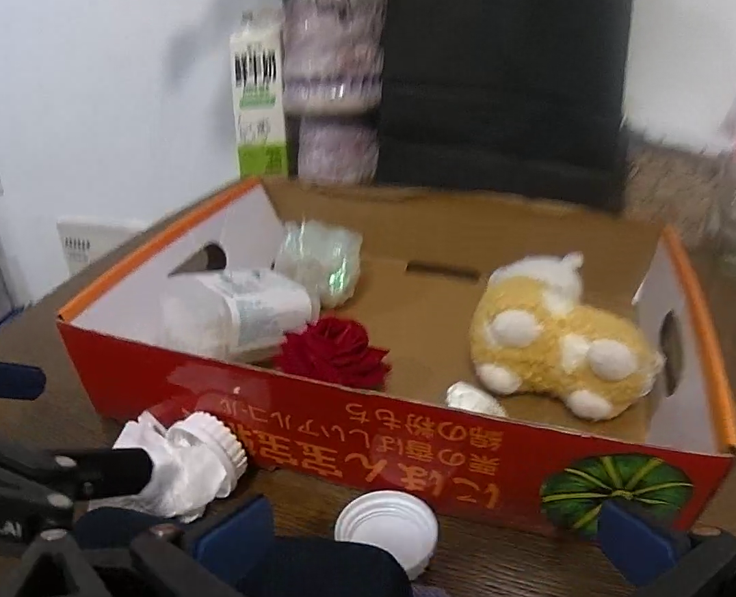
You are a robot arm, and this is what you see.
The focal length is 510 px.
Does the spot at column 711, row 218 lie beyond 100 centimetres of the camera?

Nope.

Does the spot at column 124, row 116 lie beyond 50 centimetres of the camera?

Yep.

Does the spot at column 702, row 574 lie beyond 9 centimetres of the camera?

Nope.

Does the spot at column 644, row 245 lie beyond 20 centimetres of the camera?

Yep.

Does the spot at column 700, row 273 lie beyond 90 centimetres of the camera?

Nope.

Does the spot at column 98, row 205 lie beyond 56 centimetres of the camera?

Yep.

